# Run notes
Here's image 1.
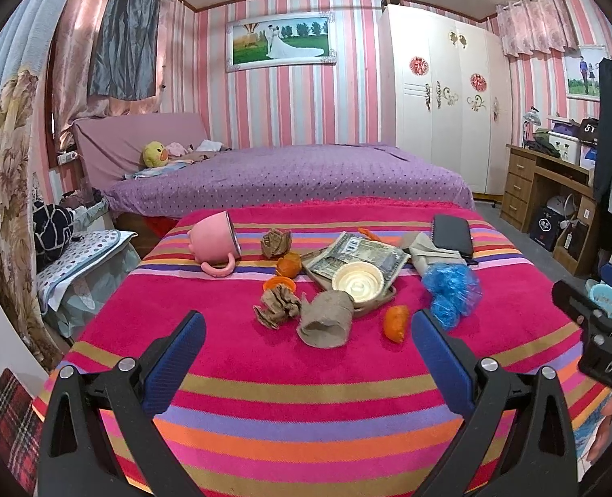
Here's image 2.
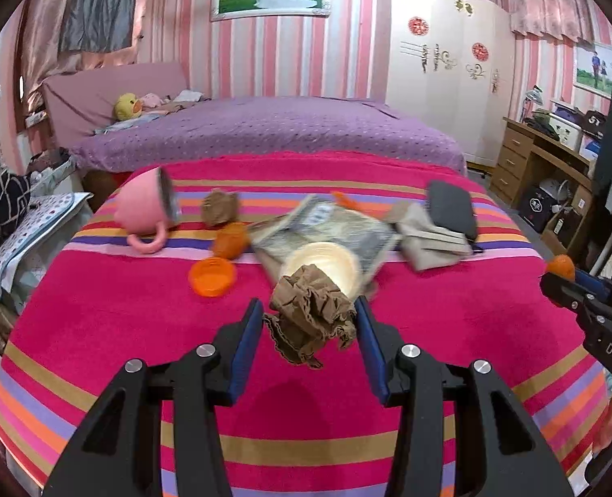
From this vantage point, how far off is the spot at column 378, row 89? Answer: 210.9 cm
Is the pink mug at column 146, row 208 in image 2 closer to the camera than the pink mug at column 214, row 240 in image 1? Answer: yes
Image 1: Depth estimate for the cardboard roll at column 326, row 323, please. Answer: 22.4 cm
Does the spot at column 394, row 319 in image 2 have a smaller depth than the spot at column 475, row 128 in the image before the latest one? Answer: yes
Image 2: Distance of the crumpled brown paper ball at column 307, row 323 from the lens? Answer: 10.1 cm
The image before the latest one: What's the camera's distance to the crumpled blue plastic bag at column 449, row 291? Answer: 24.6 cm
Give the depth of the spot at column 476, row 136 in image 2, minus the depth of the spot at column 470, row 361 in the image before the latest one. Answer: 198.7 cm
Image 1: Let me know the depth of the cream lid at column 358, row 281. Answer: 29.7 cm
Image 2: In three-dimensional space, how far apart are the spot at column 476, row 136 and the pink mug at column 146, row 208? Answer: 296.5 cm
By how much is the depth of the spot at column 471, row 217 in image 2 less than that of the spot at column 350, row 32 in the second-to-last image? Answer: 181.4 cm
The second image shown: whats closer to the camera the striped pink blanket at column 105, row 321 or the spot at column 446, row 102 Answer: the striped pink blanket at column 105, row 321
